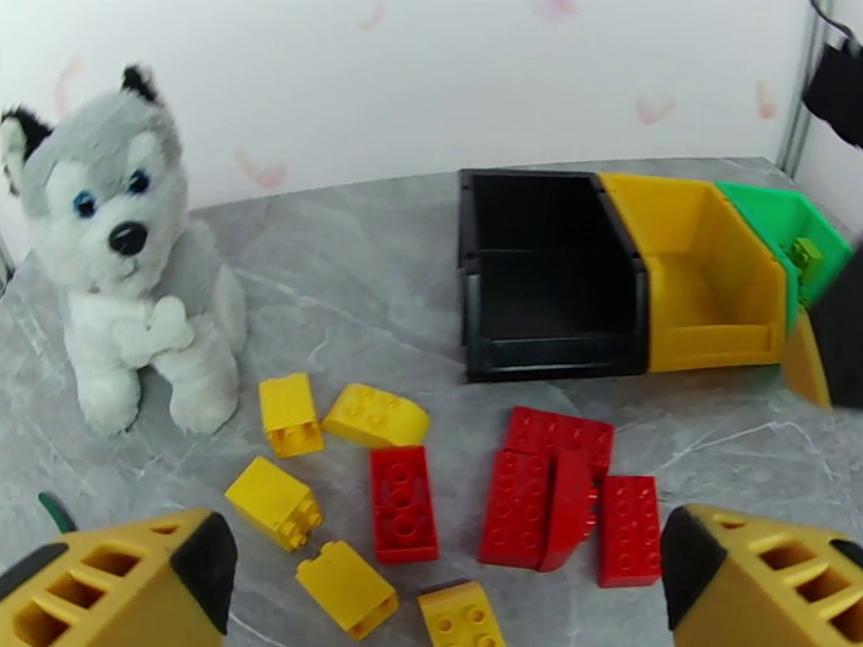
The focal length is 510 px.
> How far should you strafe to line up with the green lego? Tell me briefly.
Approximately 33.0 cm to the right.
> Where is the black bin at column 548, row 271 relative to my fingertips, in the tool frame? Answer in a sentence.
Move 8.5 cm to the right, 9.8 cm down and 33.3 cm forward.
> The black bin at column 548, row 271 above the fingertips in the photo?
Yes.
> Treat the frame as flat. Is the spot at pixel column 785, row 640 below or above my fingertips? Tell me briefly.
In the frame, the spot at pixel column 785, row 640 is below the fingertips.
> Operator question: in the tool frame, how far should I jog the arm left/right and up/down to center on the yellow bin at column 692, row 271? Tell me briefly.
Shift 22.9 cm to the right and 9.8 cm down.
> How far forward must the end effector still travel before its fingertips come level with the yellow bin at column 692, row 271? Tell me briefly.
Around 33.7 cm to go.
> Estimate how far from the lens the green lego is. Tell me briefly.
37.7 cm, roughly.
